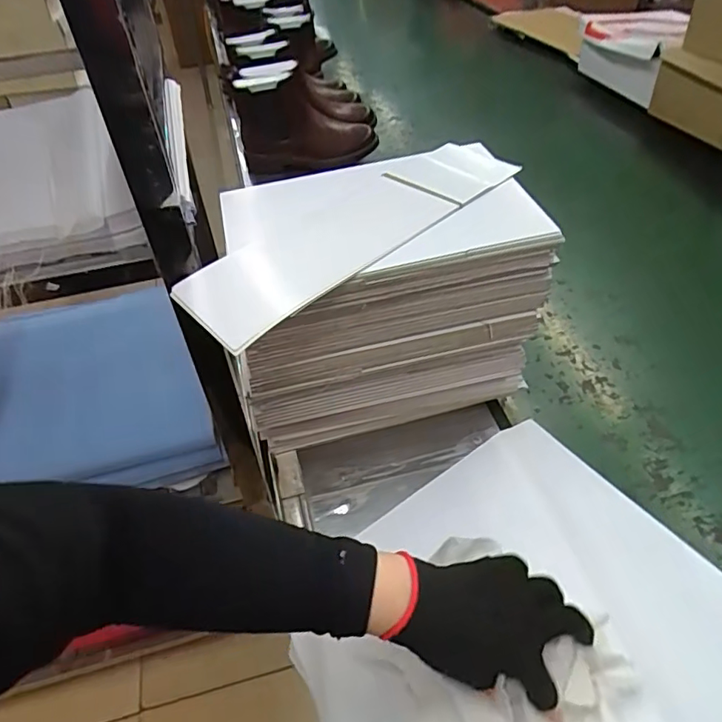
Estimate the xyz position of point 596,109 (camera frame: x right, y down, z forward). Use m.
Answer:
(0.579, -0.618, 1.340)

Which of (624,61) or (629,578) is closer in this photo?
(629,578)

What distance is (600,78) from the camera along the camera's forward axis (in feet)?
4.573

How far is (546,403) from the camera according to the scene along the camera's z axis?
2.261 feet

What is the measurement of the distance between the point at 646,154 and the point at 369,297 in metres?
1.000

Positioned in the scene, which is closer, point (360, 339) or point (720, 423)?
point (360, 339)

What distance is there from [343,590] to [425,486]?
0.782 ft

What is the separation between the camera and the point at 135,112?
444 millimetres

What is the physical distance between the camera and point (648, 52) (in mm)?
1307

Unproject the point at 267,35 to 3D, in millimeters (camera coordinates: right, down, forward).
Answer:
(-211, -738, 1236)

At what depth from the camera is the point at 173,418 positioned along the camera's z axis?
99.7 cm

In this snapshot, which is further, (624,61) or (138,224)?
(624,61)

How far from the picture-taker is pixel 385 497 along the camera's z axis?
58.0cm

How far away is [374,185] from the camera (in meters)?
0.578

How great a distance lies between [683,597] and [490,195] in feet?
1.391

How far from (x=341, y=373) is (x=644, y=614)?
1.161 feet

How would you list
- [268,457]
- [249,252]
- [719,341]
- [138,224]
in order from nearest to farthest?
[249,252]
[138,224]
[268,457]
[719,341]

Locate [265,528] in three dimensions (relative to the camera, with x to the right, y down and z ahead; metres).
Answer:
(-0.064, 0.111, 0.364)

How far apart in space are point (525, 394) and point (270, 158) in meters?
0.772

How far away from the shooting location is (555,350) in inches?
29.80

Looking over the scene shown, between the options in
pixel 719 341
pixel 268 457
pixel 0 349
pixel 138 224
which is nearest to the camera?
pixel 138 224

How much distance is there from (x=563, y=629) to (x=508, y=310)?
0.284 meters

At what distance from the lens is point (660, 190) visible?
3.536 feet
